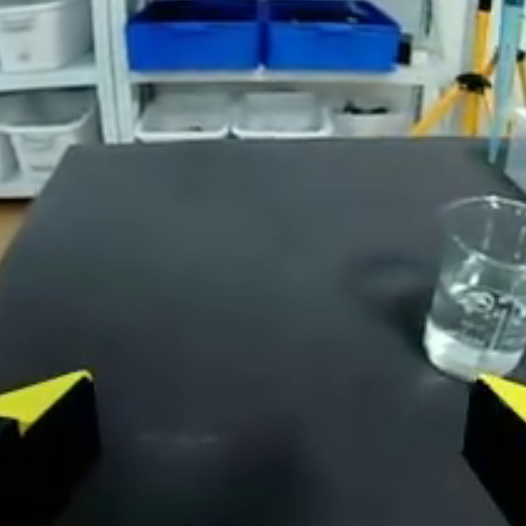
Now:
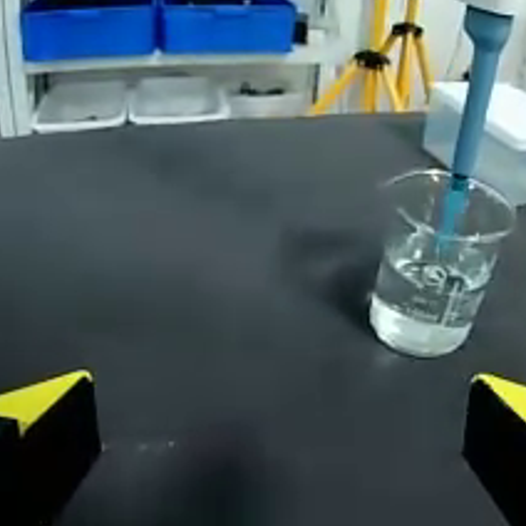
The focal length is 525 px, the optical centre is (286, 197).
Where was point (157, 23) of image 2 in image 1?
[262, 38]
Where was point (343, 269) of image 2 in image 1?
[406, 289]
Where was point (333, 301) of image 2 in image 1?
[390, 320]
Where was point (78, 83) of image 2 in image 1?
[182, 94]
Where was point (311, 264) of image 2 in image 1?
[375, 282]
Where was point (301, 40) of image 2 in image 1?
[405, 61]
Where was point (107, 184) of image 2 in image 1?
[191, 194]
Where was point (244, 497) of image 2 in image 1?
[271, 496]
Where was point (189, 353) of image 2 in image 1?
[245, 357]
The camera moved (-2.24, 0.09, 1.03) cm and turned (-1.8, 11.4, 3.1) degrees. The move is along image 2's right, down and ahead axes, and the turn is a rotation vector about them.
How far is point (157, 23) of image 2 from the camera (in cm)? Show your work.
Same point in image 1: (262, 38)
Lens distortion: too large to triangulate
Depth ~ 150.0 cm
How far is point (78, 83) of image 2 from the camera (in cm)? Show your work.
Same point in image 1: (182, 94)
Lens distortion: too large to triangulate
Depth ~ 180.8 cm
